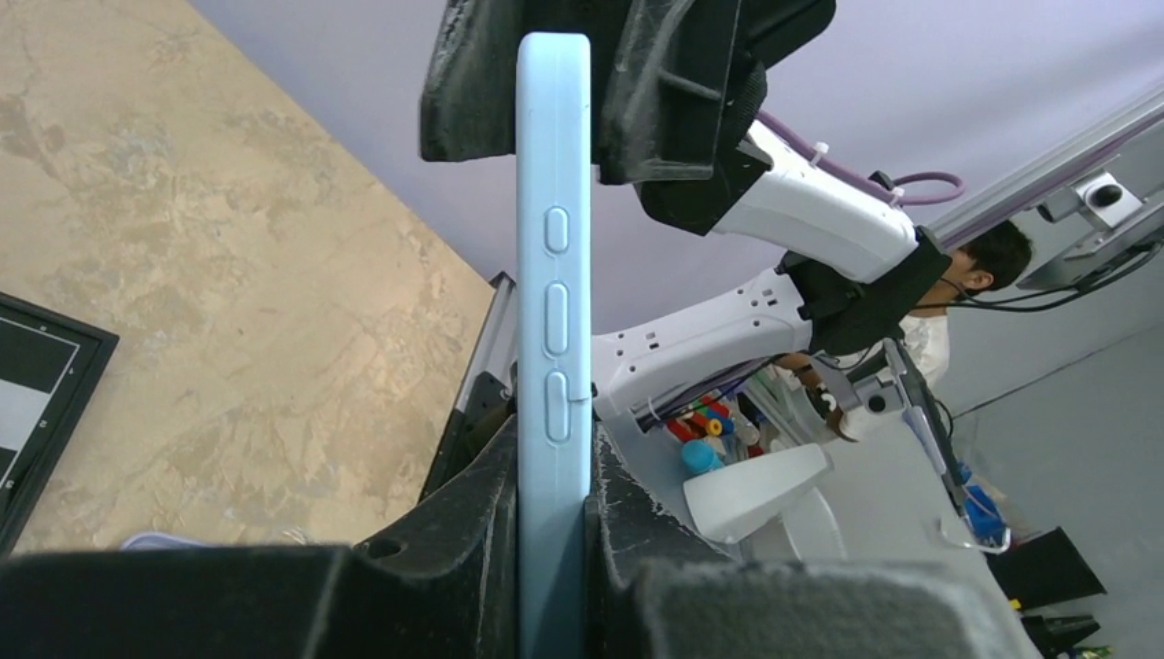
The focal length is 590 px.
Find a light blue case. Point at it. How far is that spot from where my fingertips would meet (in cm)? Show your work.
Where the fingertips would meet: pixel (559, 431), depth ≈ 14.8 cm
Light blue case: pixel (555, 412), depth ≈ 9.4 cm
Forward = object depth - fingertip depth = 9.4 - 14.8 = -5.4 cm
Right of the fingertips ≈ 0.2 cm
Down from the fingertips ≈ -1.2 cm
Distance = sqrt(forward^2 + right^2 + down^2) = sqrt((-5.4)^2 + 0.2^2 + (-1.2)^2) = 5.5 cm
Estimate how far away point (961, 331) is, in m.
2.67
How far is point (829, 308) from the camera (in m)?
0.47
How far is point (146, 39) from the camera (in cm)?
53.7
